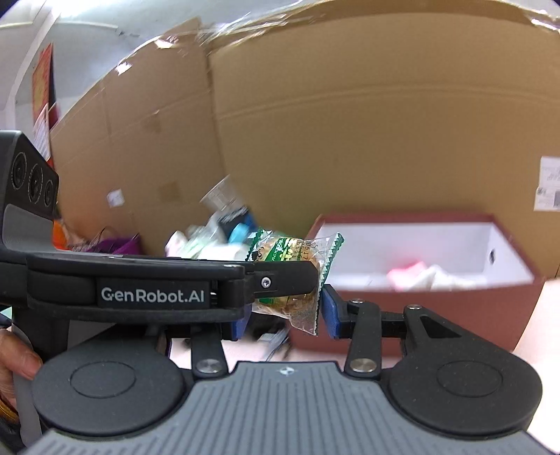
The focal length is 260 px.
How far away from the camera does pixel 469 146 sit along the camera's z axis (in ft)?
1.007

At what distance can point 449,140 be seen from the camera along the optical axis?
317 millimetres

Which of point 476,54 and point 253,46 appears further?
point 253,46

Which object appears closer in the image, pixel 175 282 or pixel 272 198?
pixel 175 282

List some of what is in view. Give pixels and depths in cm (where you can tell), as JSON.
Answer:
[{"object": "pale pink table covering", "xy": [539, 314]}, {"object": "pink cloth", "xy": [406, 271], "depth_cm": 37.6}]

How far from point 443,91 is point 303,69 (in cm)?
21.9

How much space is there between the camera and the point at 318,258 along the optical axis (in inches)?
5.53

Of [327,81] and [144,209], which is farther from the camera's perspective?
[144,209]

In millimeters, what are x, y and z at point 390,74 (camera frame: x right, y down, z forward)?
(152, -223, 314)

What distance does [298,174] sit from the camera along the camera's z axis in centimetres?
42.8

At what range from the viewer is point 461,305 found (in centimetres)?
19.9

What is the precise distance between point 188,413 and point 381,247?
401mm

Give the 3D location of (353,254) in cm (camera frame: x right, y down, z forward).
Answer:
(11.1, 4.7, 42.3)

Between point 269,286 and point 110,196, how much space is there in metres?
0.760

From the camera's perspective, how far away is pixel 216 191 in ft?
1.439

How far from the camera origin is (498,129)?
27.6 cm

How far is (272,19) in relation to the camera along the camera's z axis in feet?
1.127

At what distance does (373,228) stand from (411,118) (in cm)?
18.0
